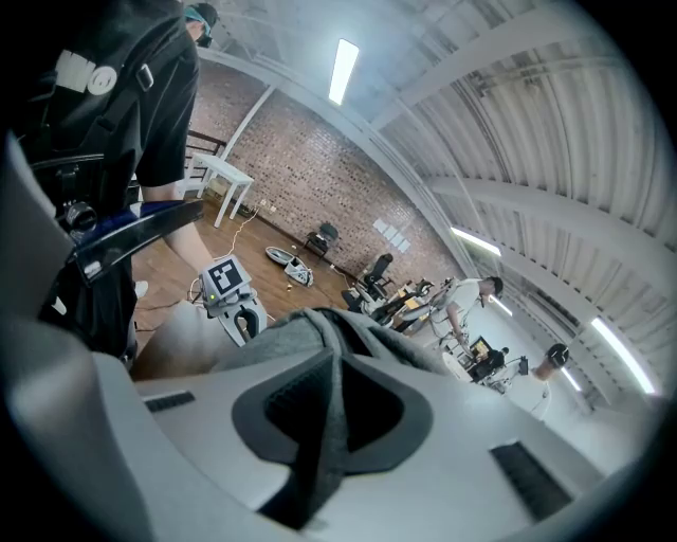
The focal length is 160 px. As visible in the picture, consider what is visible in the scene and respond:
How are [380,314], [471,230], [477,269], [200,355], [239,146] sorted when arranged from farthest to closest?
[477,269] > [471,230] > [239,146] > [380,314] > [200,355]

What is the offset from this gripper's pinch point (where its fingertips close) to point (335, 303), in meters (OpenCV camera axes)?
(-0.003, 0.497, 2.502)

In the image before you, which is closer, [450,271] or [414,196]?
[414,196]

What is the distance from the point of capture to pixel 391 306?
1638mm

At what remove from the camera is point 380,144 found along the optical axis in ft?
8.365

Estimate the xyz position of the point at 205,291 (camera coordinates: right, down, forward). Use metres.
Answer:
(-0.234, 0.039, 0.239)

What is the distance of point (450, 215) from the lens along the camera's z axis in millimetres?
3236

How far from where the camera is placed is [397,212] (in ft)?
11.299

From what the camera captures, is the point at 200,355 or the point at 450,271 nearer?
the point at 200,355

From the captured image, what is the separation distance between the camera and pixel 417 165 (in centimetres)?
277.2

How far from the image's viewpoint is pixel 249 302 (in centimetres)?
31.8

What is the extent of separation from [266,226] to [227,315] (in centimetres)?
314.9

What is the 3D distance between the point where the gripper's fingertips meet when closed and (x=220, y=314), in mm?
277

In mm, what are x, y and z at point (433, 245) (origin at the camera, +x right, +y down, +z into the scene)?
(2636, -681, 3953)

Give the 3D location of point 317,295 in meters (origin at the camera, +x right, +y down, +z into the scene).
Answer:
(-0.287, 0.400, 2.444)

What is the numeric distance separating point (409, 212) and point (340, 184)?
1756 mm

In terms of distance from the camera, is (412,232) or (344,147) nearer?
(344,147)

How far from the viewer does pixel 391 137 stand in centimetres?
249.7

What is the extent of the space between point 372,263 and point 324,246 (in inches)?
54.42

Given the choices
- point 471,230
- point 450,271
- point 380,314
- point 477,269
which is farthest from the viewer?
point 450,271

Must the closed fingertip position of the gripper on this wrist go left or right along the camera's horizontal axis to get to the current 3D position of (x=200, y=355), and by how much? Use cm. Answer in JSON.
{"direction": "left", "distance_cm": 36.1}

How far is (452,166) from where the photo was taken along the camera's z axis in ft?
5.356

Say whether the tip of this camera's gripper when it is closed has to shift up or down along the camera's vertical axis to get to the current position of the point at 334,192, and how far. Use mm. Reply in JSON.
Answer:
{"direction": "up", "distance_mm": 1648}

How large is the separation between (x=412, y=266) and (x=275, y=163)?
4.095m

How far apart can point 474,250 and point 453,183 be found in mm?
2072

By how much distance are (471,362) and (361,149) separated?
6137 millimetres

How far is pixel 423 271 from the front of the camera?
432.1cm
